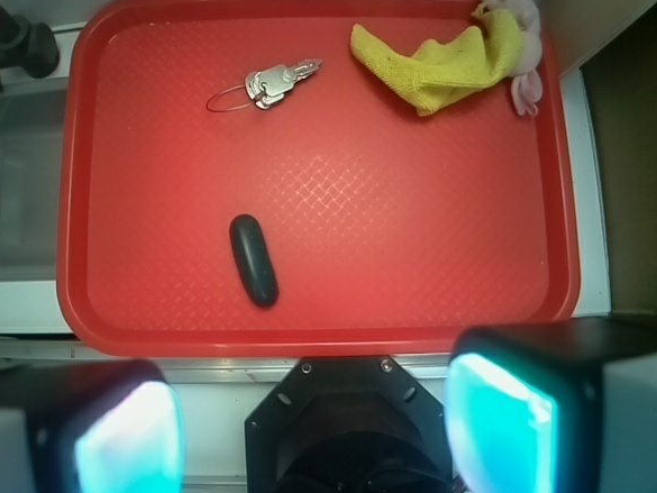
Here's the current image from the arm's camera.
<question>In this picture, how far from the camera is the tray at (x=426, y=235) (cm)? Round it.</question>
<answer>30 cm</answer>
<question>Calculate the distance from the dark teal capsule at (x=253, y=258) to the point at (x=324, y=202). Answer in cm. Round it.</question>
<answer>7 cm</answer>
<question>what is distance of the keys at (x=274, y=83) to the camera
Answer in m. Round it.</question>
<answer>0.29 m</answer>
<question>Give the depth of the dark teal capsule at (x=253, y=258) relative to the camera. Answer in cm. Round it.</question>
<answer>27 cm</answer>
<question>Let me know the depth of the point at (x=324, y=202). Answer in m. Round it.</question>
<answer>0.29 m</answer>
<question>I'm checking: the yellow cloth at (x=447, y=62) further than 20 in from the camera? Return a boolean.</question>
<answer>false</answer>
